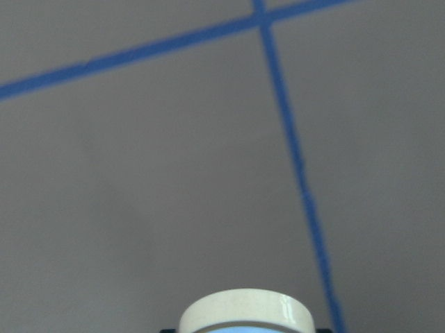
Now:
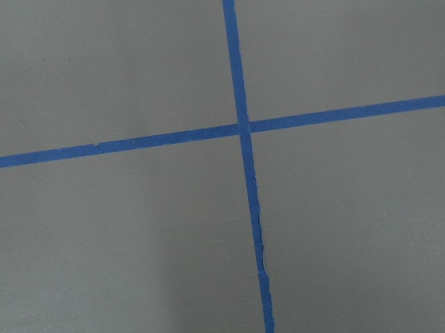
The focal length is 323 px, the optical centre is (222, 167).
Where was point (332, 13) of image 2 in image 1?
out of view
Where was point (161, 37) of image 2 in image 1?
out of view
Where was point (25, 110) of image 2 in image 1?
out of view
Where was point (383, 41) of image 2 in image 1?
out of view
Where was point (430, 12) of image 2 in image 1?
out of view
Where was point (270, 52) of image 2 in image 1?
out of view
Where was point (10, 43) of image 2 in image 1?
out of view
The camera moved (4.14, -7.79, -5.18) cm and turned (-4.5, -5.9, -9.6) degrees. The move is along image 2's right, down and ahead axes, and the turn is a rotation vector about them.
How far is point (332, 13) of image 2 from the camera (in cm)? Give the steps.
Match in image 1: out of view, so can't triangulate
Depth ≈ 27.9 cm
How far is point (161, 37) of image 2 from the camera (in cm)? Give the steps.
Match in image 1: out of view, so can't triangulate
Depth ≈ 28.0 cm
